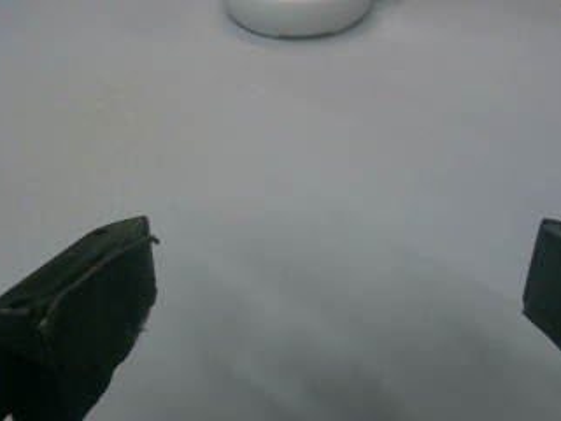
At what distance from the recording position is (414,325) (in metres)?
0.139

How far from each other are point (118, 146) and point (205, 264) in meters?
0.095

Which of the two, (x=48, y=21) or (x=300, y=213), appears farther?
(x=48, y=21)

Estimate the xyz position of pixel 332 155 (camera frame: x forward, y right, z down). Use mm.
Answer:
(200, 27, -29)

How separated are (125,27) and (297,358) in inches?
11.25

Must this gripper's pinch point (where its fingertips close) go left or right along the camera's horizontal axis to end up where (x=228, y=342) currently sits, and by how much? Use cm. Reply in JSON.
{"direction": "left", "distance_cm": 3.3}

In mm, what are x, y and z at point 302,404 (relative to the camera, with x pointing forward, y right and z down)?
(125, 7, 64)

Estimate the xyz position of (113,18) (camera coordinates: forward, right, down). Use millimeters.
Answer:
(310, -134, -154)

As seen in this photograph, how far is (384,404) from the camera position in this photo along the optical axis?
0.123 m

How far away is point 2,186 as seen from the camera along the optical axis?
19.6 cm

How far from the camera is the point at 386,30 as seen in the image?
283 mm

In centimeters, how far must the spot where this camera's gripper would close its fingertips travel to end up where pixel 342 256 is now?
5.1

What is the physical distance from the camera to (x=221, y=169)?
197 millimetres

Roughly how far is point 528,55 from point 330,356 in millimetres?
251

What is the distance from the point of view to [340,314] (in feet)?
0.472

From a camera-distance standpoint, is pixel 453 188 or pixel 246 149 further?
pixel 246 149

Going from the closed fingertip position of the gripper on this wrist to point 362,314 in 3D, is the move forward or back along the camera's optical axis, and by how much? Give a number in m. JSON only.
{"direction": "forward", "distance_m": 0.032}

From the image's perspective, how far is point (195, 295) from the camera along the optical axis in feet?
0.501

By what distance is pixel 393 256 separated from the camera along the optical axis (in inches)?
6.24

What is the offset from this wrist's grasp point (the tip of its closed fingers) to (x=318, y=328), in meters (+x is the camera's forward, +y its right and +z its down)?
(0.029, 0.000, 0.037)

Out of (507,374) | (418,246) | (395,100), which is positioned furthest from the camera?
(395,100)

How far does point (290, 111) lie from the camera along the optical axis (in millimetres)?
225

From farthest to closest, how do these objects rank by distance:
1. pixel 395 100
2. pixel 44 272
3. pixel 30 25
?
1. pixel 30 25
2. pixel 395 100
3. pixel 44 272

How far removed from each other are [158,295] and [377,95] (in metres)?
0.169

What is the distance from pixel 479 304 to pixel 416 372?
3.9 cm

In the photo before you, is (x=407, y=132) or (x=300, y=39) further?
(x=300, y=39)

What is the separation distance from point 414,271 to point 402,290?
0.036ft
